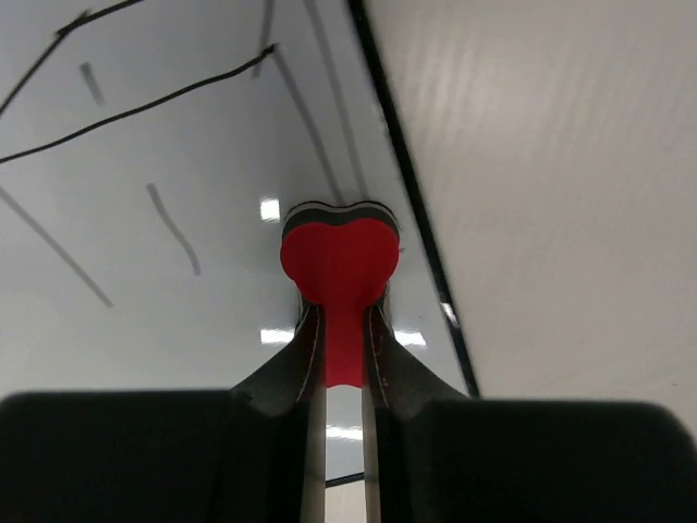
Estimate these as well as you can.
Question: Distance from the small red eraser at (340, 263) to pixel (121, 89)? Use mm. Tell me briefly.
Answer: Around 83 millimeters, point to point.

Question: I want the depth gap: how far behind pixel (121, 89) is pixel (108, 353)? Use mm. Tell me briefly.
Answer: Around 53 millimeters, I think.

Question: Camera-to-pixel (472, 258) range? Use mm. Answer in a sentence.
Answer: It's roughly 159 millimeters from the lens.

